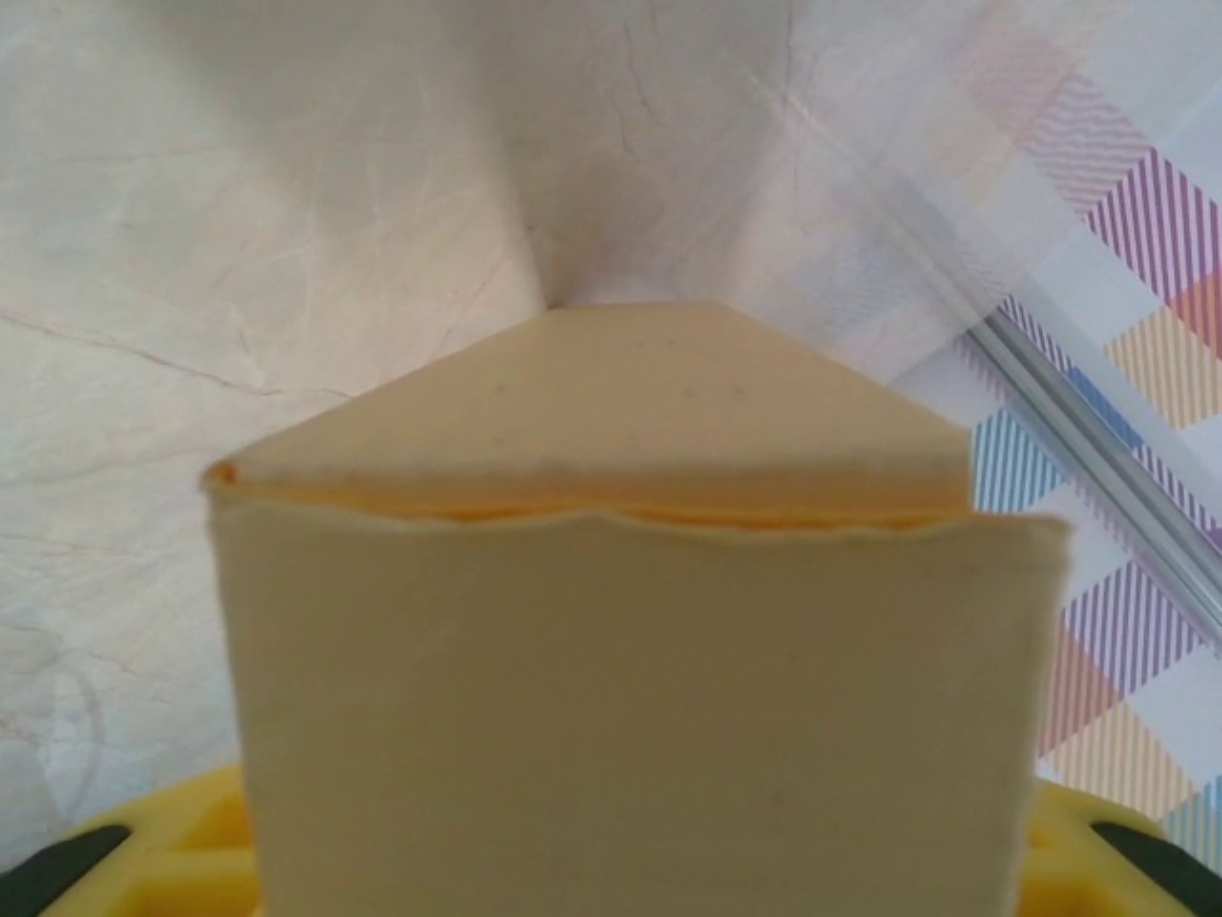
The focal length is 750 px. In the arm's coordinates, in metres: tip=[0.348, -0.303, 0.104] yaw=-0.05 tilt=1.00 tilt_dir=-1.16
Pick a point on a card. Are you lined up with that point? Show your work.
Card: pixel (631, 707)
Where the gripper would land if lowered vertically: (276, 248)
Offset right in the picture ≈ 0.004 m
Offset up in the picture ≈ 0.050 m (measured in the arm's xy plane; from this camera angle, the point appears below the landing spot)
Picture right, in the arm's axes = (cos(yaw), sin(yaw)) = (cos(-0.05), sin(-0.05)) = (0.999, -0.050)
Picture up, in the arm's axes = (-sin(yaw), cos(yaw)) = (0.050, 0.999)
Move = offset right * picture right + offset up * picture up = 0.004 * (0.999, -0.050) + 0.050 * (0.050, 0.999) = (0.006, 0.050) m
Target = tip + move = (0.348, -0.303) + (0.006, 0.050) = (0.354, -0.253) m
Distance to move = sqrt(0.006^2 + 0.050^2) = 0.050 m
Lined up (within 0.02 m)? 0.050 >= 0.02, so no
